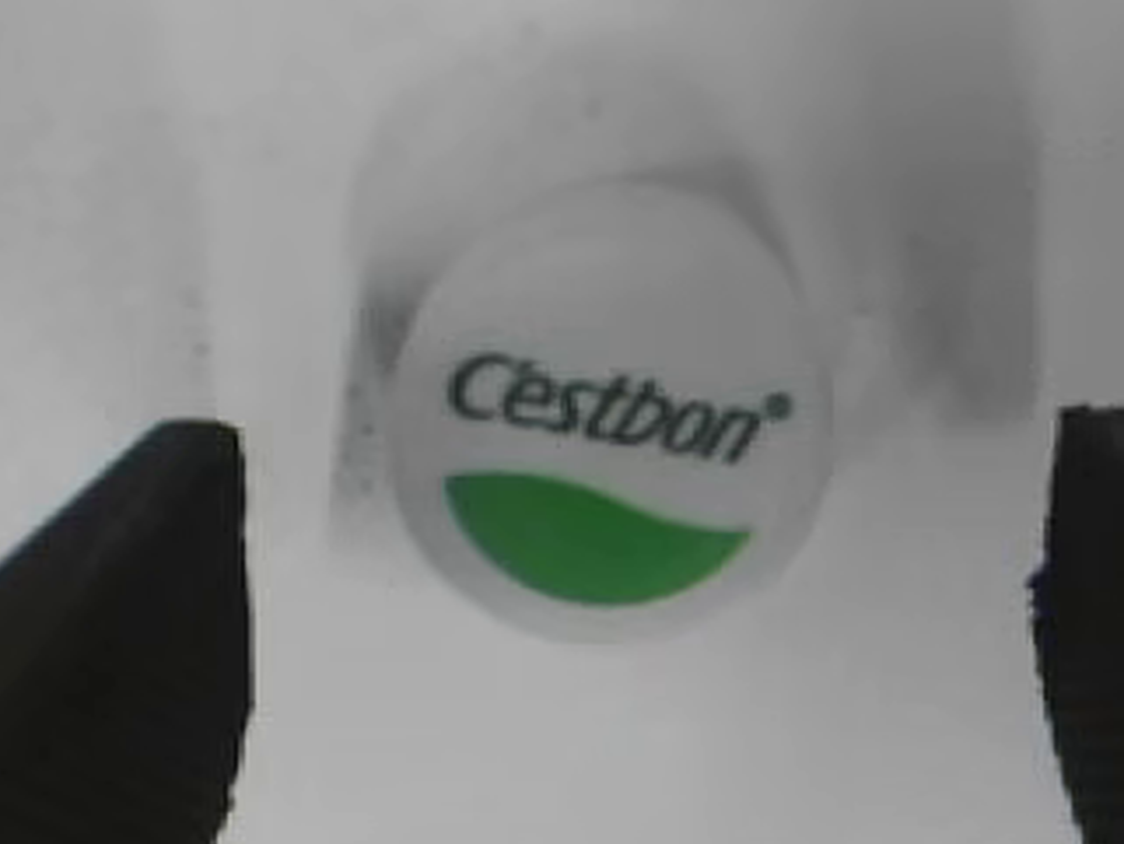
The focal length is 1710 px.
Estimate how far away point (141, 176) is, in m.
0.116
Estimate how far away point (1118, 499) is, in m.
0.104
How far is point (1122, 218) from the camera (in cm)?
11.6
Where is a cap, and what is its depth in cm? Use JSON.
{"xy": [604, 411], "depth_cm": 10.9}
